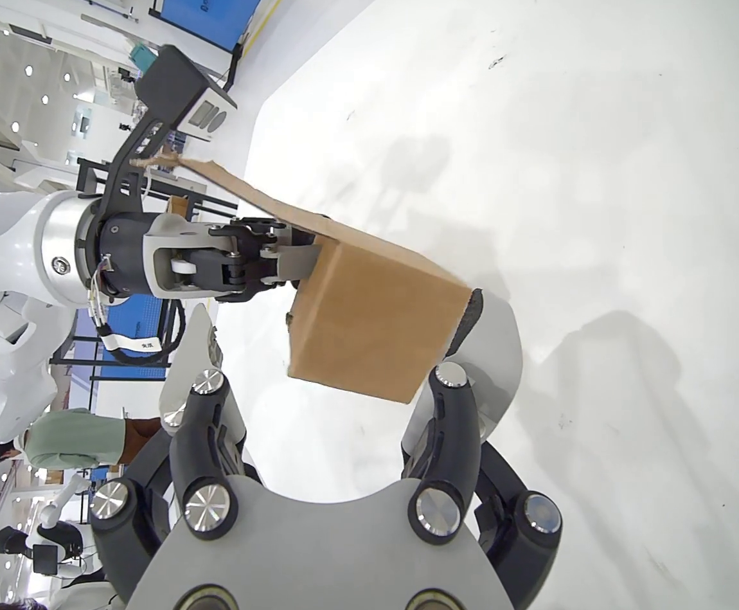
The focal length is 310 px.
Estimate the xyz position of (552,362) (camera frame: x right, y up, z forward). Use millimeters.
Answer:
(91, -29, 160)

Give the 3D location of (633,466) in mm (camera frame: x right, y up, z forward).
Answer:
(110, -67, 130)

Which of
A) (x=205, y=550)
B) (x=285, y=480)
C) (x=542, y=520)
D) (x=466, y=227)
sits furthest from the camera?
(x=285, y=480)

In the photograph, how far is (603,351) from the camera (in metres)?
0.144

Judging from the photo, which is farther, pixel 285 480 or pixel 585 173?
pixel 285 480

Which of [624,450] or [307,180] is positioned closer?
[624,450]

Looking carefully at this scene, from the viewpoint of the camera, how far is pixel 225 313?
626 millimetres

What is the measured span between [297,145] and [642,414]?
1.566 ft

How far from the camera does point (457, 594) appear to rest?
1.96 inches

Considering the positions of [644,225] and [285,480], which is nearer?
[644,225]

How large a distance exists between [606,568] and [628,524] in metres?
0.023

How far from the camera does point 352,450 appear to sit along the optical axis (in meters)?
0.270

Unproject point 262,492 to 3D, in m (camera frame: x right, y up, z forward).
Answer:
(-0.022, -0.039, 0.061)

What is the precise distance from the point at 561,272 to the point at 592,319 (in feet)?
0.090

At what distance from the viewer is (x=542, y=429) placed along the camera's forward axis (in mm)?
160

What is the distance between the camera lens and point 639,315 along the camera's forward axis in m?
0.136

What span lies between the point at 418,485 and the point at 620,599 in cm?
14.2

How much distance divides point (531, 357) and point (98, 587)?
128.1cm

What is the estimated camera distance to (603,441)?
0.140 m

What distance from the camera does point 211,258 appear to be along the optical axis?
16.5 centimetres

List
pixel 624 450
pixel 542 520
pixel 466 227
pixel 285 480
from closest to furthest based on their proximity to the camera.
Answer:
pixel 542 520
pixel 624 450
pixel 466 227
pixel 285 480

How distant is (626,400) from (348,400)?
20.2 cm

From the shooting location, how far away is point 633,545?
12.5 centimetres
